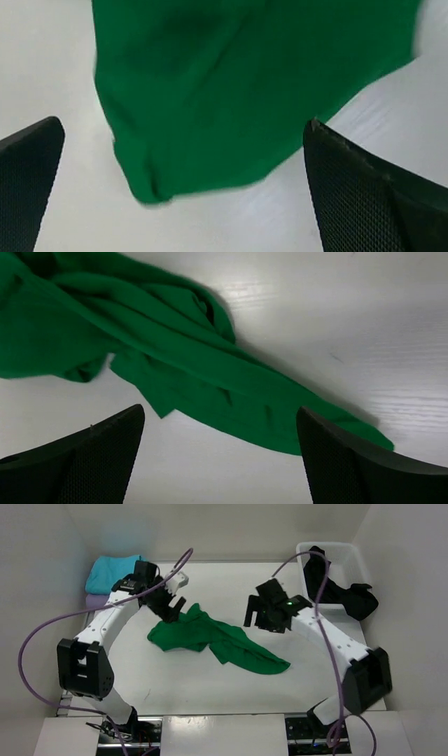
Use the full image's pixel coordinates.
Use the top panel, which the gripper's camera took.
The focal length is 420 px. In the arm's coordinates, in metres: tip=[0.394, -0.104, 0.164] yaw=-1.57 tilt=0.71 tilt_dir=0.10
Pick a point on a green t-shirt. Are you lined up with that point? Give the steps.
Green t-shirt: at (282, 0)
Spot straight below the gripper: (207, 67)
Error right in the picture ~ 0.048 m
Error up in the picture ~ 0.045 m
Picture right, in the arm's axes = (cos(yaw), sin(yaw)) = (cos(-1.57), sin(-1.57)) = (0.001, -1.000)
Picture up, in the arm's axes = (-sin(yaw), cos(yaw)) = (1.000, 0.001)
Move = error right * picture right + error up * picture up = 0.048 * (0.001, -1.000) + 0.045 * (1.000, 0.001) = (0.045, -0.048) m
New position = tip + move = (0.394, -0.104) + (0.045, -0.048) = (0.439, -0.152) m
Length of the move = sqrt(0.045**2 + (-0.048)**2) = 0.066 m
Lined up (within 0.02 m)? 0.066 >= 0.02, so no
